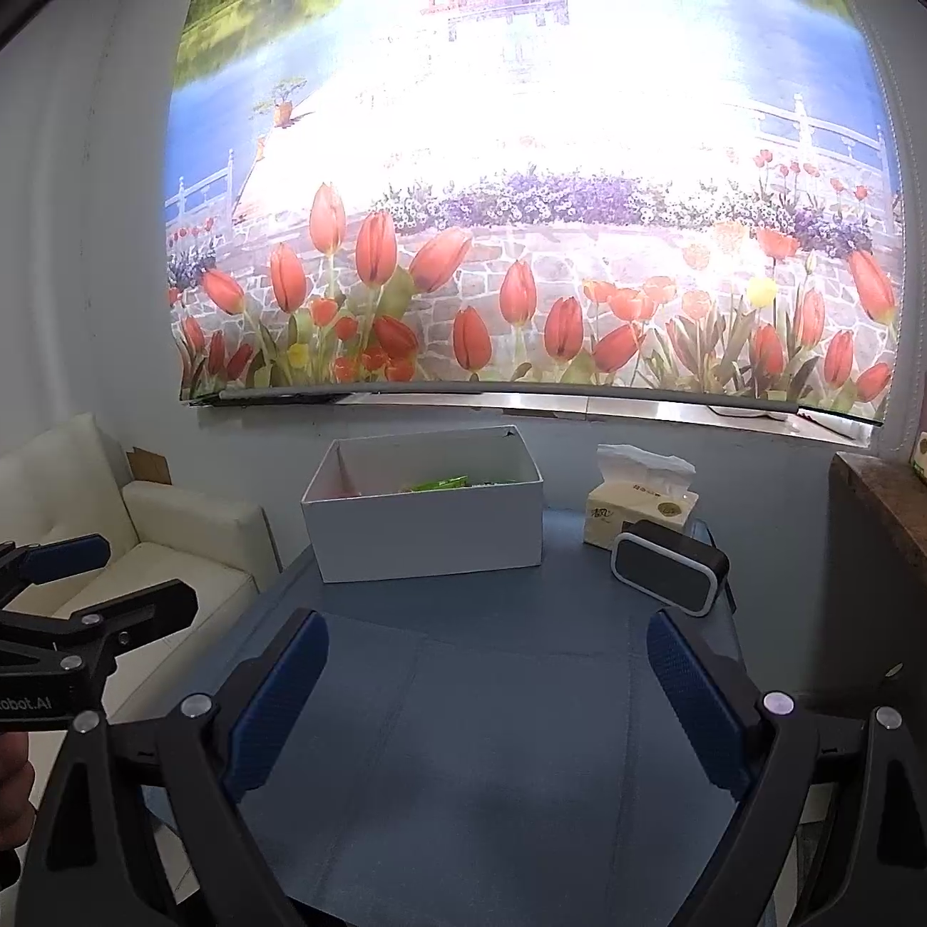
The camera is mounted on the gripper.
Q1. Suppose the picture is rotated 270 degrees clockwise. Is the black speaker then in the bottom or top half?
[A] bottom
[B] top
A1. [B] top

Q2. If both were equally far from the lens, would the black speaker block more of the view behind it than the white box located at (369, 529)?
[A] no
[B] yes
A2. [A] no

